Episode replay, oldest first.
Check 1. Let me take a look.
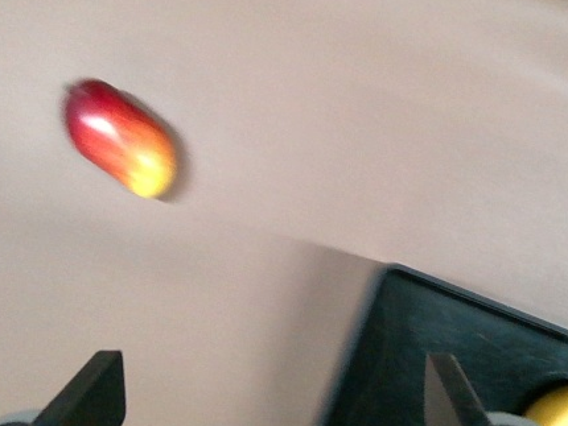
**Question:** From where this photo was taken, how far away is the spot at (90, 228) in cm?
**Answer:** About 49.4 cm.

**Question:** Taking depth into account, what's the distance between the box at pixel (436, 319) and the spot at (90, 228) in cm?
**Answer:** About 33.3 cm.

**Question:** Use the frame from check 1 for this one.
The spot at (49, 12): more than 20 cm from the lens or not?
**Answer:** Yep.

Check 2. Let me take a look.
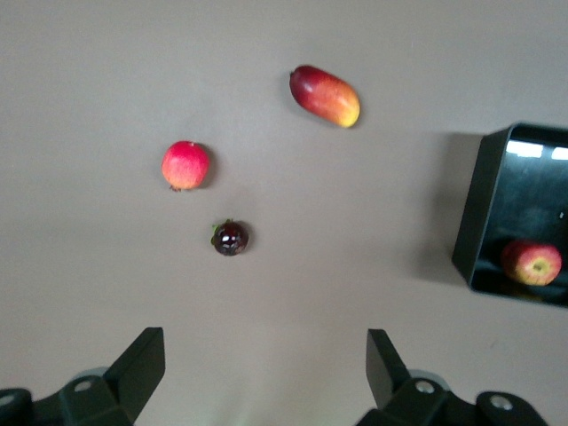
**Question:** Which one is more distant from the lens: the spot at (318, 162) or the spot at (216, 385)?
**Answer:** The spot at (216, 385).

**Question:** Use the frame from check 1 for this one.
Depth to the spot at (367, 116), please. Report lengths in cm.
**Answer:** About 46.6 cm.

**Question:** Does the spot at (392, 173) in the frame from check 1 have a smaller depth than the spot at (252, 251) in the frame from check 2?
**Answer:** Yep.

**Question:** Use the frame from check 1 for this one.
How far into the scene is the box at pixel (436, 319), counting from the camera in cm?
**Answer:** About 46.1 cm.

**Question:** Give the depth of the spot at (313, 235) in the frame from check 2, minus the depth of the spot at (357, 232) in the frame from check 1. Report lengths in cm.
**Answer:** 13.8 cm.

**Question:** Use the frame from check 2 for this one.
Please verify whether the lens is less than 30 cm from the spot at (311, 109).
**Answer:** Nope.

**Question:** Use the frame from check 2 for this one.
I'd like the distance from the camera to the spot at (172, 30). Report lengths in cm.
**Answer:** About 57.3 cm.

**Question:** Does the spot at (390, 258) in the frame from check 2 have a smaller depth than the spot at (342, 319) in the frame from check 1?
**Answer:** Nope.

